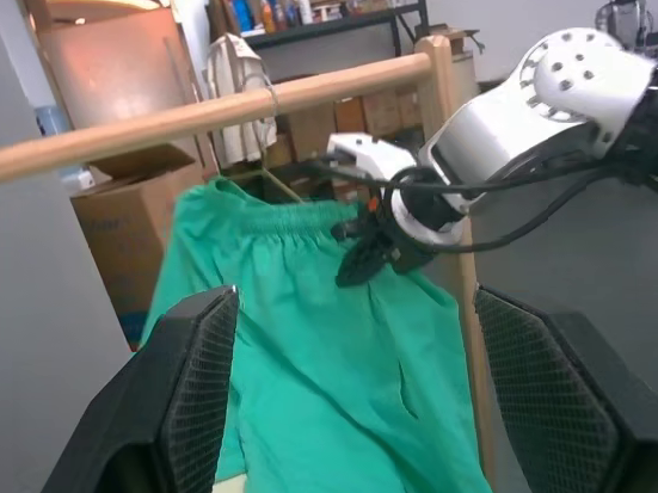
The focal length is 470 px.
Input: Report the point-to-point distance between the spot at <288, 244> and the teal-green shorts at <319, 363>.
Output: 0.112 metres
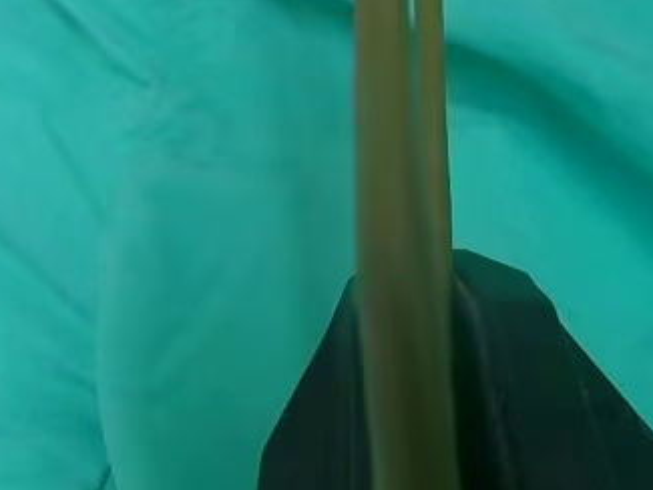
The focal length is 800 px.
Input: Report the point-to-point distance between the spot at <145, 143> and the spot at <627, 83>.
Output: 0.108 metres
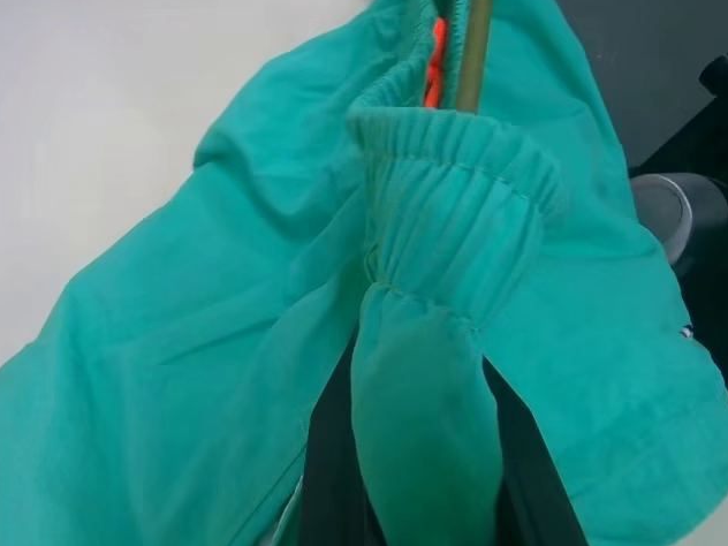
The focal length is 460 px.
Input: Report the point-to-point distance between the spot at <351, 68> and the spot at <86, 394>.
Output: 0.177 metres
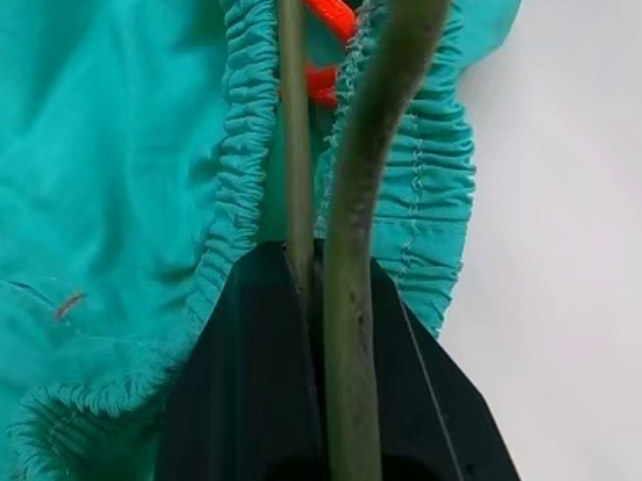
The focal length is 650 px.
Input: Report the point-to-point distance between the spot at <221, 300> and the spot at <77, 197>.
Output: 0.065 metres
